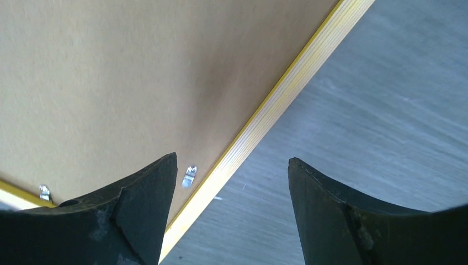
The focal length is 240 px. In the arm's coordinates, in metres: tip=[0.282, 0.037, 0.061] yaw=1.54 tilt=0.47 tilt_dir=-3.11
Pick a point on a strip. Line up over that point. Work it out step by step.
Strip: pixel (276, 105)
Where the gripper would land: (233, 129)
Offset right in the picture ≈ 0.032 m
Offset up in the picture ≈ 0.021 m
Picture right, in the arm's axes = (cos(yaw), sin(yaw)) = (cos(1.54), sin(1.54)) = (0.031, 1.000)
Picture up, in the arm's axes = (-sin(yaw), cos(yaw)) = (-1.000, 0.031)
Move = offset right * picture right + offset up * picture up = 0.032 * (0.031, 1.000) + 0.021 * (-1.000, 0.031) = (-0.020, 0.033) m
Goal = tip + move = (0.282, 0.037) + (-0.020, 0.033) = (0.262, 0.070) m
Distance to move = sqrt((-0.020)^2 + 0.033^2) = 0.039 m
Lined up before the move (within 0.02 m)? 0.039 >= 0.02, so no
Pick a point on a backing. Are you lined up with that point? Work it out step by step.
Backing: pixel (137, 72)
Where the gripper would land: (233, 129)
Offset right in the picture ≈ -0.071 m
Offset up in the picture ≈ 0.045 m
Picture right, in the arm's axes = (cos(yaw), sin(yaw)) = (cos(1.54), sin(1.54)) = (0.031, 1.000)
Picture up, in the arm's axes = (-sin(yaw), cos(yaw)) = (-1.000, 0.031)
Move = offset right * picture right + offset up * picture up = -0.071 * (0.031, 1.000) + 0.045 * (-1.000, 0.031) = (-0.047, -0.070) m
Goal = tip + move = (0.282, 0.037) + (-0.047, -0.070) = (0.235, -0.033) m
Distance to move = sqrt((-0.047)^2 + (-0.070)^2) = 0.084 m
Lined up (within 0.02 m)? 0.084 >= 0.02, so no
